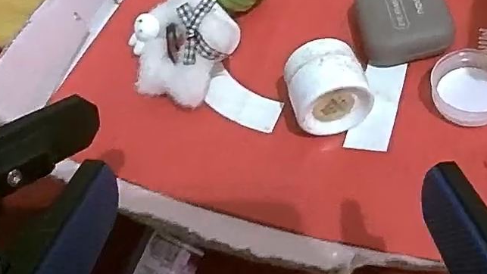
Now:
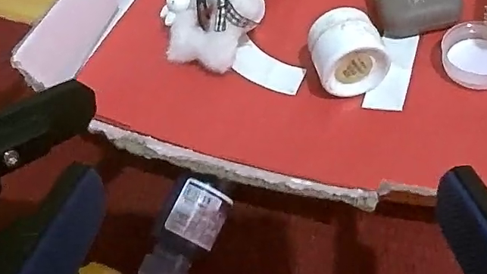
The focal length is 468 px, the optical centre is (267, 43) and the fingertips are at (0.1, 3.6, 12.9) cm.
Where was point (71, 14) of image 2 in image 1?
[38, 41]
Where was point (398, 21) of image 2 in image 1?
[384, 49]
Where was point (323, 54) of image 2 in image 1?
[299, 92]
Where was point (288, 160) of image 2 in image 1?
[264, 207]
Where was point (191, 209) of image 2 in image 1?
[158, 263]
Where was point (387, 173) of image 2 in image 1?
[369, 223]
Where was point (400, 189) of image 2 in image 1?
[378, 261]
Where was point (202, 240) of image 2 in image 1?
out of view
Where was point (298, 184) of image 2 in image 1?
[268, 245]
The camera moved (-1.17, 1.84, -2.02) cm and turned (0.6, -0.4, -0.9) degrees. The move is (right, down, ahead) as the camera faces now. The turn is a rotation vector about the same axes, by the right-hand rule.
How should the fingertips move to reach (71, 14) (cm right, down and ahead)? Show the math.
In image 1: (38, 41)
Lens distortion: too large to triangulate
Estimated depth ≈ 27.1 cm
Right of the camera ≈ -12.1 cm
Down from the camera ≈ -1.8 cm
Offset = (right, down, depth) − fingertips = (-12.1, -1.8, 27.1) − (0.1, 3.6, 12.9) = (-12.2, -5.4, 14.2) cm
Between the fingers? no
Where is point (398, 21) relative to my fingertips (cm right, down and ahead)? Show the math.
In image 1: (384, 49)
Lens distortion: small
Without the rotation = (384, 49) rotated by (-0.6, 0.4, 0.9) degrees = (387, 56)
Disparity in y = 56 − 21 = 35 px
Pixels from centre = 56 − 43 = 13 px
Depth = (focal length × move down − pixels from centre × move ahead) ÷ disparity = (468 × 1.84 − 13 × (-2.02)) ÷ 35 = (861.12 − (-26.26)) ÷ 35 = 887.38 ÷ 35 = 25.4 cm
Right of the camera ≈ 7.3 cm
Down from the camera ≈ -1.2 cm
Offset = (right, down, depth) − fingertips = (7.3, -1.2, 25.4) − (0.1, 3.6, 12.9) = (7.2, -4.8, 12.5) cm
Between the fingers? no
